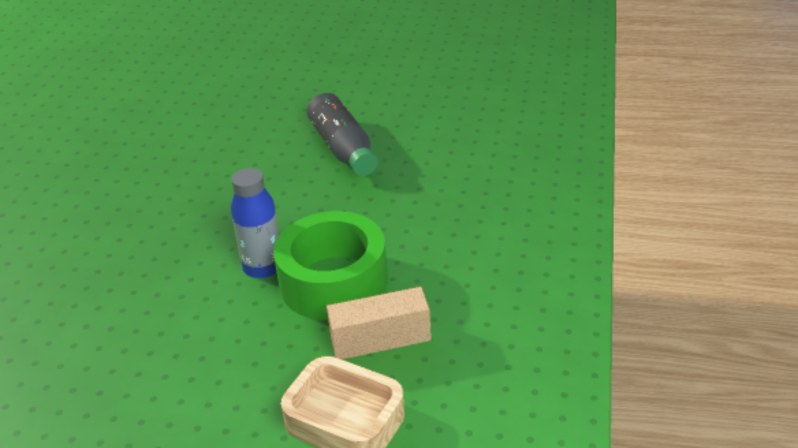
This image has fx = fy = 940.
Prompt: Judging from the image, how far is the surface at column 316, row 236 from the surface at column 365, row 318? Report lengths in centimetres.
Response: ~14.3 cm

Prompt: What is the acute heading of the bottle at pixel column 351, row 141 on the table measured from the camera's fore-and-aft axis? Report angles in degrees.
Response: ~21 degrees

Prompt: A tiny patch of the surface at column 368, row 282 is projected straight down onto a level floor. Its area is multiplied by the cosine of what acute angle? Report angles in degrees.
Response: ~90 degrees

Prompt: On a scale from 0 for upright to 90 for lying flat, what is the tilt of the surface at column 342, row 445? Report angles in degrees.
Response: ~1 degree

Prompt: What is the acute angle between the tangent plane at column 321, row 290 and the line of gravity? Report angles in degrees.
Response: ~1 degree

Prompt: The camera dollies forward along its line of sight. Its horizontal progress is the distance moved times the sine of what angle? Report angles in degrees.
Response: ~51 degrees

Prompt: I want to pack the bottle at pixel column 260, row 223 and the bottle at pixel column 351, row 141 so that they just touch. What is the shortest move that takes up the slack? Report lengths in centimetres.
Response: ~13.9 cm

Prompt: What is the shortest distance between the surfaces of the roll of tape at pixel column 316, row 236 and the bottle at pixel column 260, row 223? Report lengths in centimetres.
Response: ~0.6 cm

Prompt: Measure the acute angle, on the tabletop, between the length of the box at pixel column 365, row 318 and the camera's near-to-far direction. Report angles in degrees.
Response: ~80 degrees

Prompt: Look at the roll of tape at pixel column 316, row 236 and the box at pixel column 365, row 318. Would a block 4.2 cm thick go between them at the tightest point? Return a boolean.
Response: False

